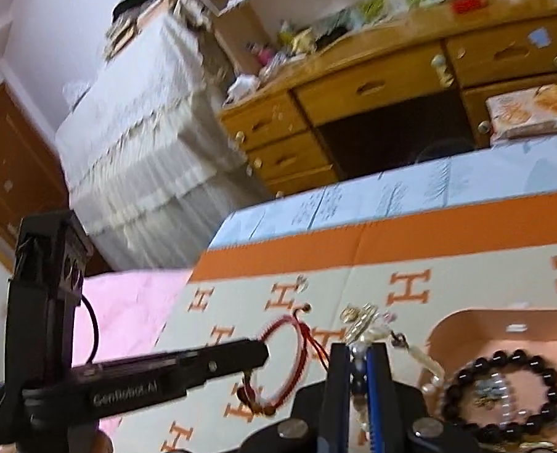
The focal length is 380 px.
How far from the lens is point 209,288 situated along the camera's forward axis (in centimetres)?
60.6

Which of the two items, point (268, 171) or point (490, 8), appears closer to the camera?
point (490, 8)

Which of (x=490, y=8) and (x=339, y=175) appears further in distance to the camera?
(x=339, y=175)

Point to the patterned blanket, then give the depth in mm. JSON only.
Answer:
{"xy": [478, 267], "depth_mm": 336}

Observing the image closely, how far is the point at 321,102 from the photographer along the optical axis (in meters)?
1.147

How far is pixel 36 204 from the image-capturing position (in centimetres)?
291.2

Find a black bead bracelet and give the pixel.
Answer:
(503,394)

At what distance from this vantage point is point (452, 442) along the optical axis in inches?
2.59

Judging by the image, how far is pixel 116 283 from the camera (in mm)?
1258

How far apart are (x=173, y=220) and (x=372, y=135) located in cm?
99.4

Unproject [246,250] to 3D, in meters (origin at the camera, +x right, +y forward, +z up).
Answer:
(-0.054, 0.627, -0.039)

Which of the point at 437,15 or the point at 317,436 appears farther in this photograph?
the point at 437,15

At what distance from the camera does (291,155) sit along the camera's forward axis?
135.1cm

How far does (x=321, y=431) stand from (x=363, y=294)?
13.31 inches

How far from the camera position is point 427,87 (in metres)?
0.947

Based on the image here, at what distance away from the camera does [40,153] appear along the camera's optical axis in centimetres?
298.5

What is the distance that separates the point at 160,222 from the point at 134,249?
41.7cm

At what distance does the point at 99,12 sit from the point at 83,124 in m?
0.659

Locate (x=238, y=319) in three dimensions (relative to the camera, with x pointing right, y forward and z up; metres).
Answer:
(-0.058, 0.503, -0.125)
